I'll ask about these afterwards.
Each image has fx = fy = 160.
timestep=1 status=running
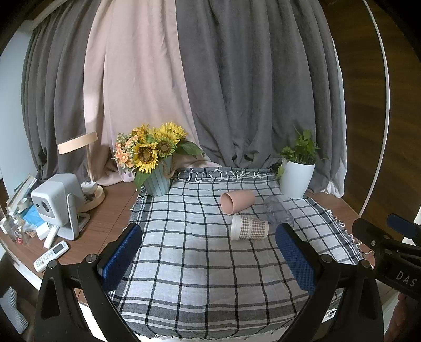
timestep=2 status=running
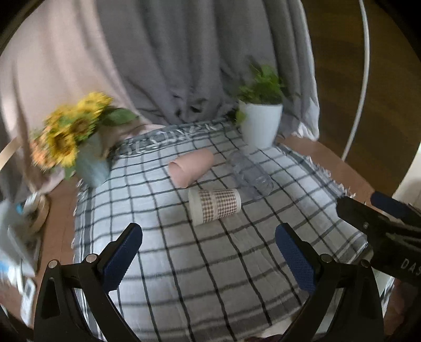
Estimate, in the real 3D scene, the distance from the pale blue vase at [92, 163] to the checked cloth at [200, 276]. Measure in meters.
Approx. 0.40 m.
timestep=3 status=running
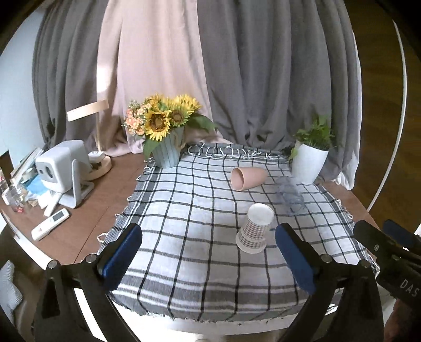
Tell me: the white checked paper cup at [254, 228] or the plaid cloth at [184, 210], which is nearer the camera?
The white checked paper cup.
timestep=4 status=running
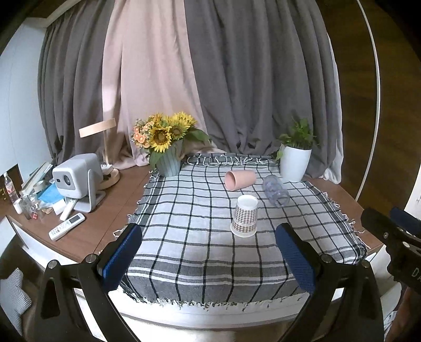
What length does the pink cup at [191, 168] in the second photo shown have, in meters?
Approx. 0.13 m.
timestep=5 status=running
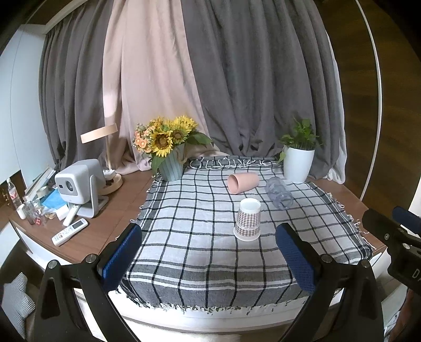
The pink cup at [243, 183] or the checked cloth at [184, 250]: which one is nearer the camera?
The checked cloth.
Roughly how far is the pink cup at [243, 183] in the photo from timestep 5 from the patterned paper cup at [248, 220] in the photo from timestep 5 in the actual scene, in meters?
Approx. 0.21 m.
